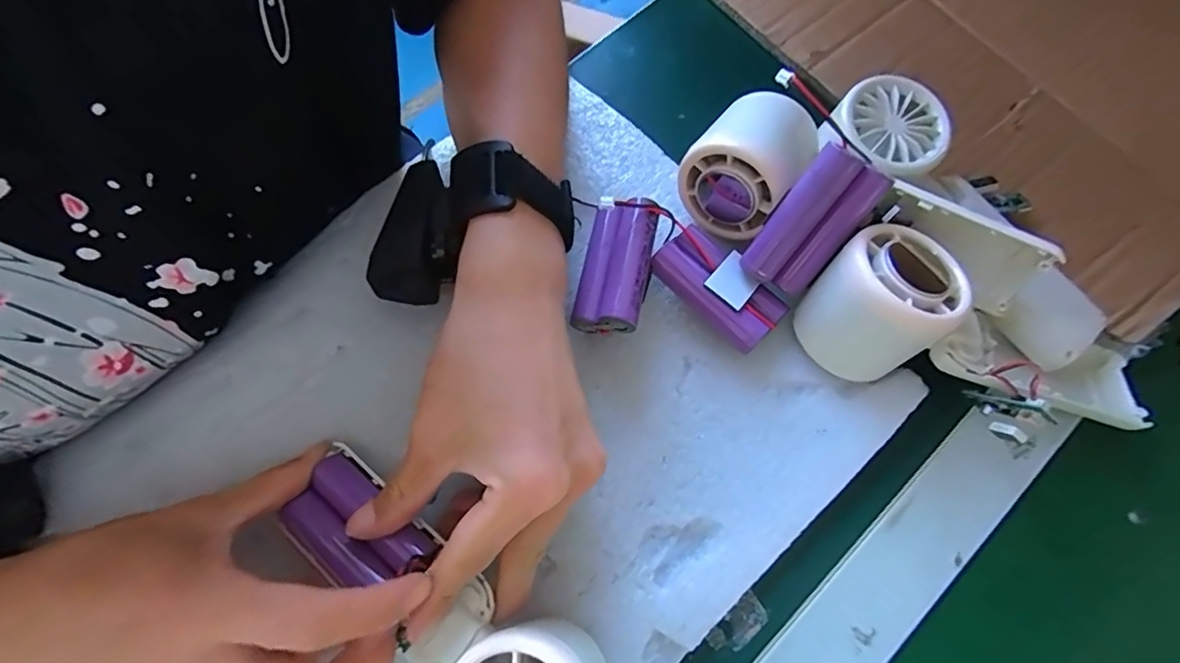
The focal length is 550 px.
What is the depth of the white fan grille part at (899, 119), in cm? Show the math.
Edges: (857, 83), (938, 164)
Actual span ≈ 5.6 cm
Span in the image = √((938 − 857)² + (164 − 83)²) = 115 px
Depth = focal length × actual span / span in the image = 550 × 5.6 / 115 = 26.8 cm
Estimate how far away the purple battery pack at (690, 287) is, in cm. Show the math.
Edges: (669, 240), (768, 332)
Actual span ≈ 6.8 cm
Span in the image = √((768 − 669)² + (332 − 240)²) = 135 px
Depth = focal length × actual span / span in the image = 550 × 6.8 / 135 = 27.7 cm
